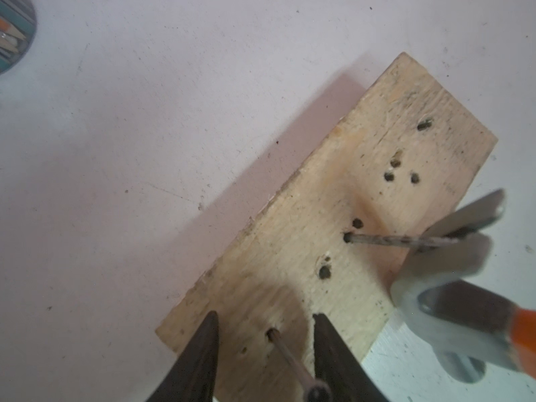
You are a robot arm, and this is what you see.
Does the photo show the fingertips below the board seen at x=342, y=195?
Yes

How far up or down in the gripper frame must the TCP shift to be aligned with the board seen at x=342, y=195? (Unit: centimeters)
Up: 3.9 centimeters

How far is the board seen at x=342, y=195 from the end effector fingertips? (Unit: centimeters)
Roughly 6.6 centimeters

